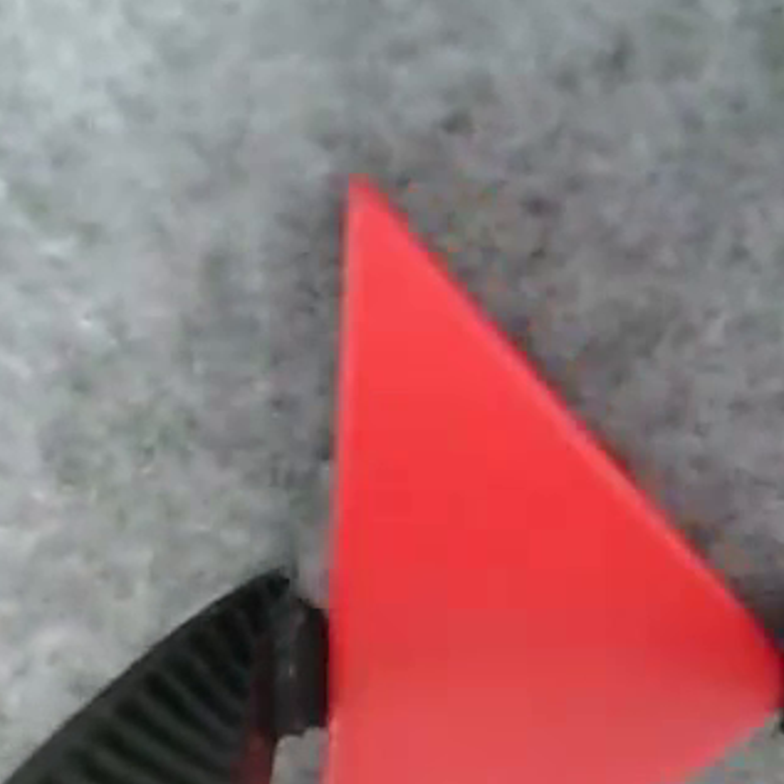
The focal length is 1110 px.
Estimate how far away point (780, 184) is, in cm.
10.3
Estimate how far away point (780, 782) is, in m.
0.127
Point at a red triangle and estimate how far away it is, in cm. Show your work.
Position in the image: (542, 659)
Opposite edges: (329, 591), (740, 607)
Size in the image = sqrt((740 - 329)^2 + (607 - 591)^2) = 411 px
True size ≈ 4.0 cm
Distance from the camera = focal length * true size / size in the image = 1110 * 4.0 / 411 = 10.8 cm
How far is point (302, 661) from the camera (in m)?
0.108
